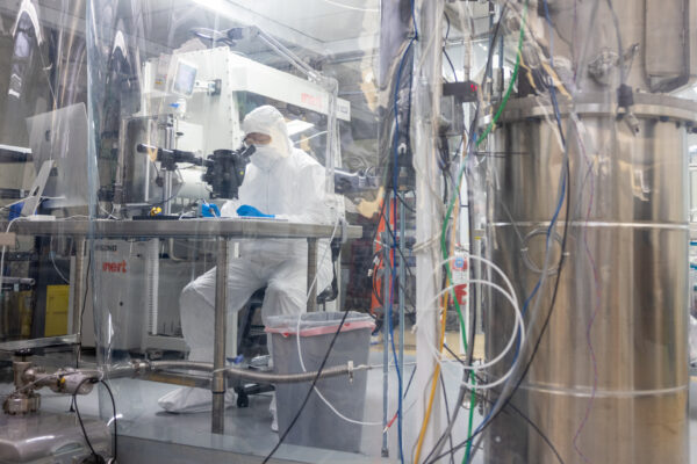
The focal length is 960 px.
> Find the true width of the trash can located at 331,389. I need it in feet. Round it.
about 1 ft
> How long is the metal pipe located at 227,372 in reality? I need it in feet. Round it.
about 4 ft
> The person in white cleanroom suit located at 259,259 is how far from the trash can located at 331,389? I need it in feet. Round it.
about 2 ft
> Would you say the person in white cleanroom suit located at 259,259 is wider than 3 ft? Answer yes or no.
no
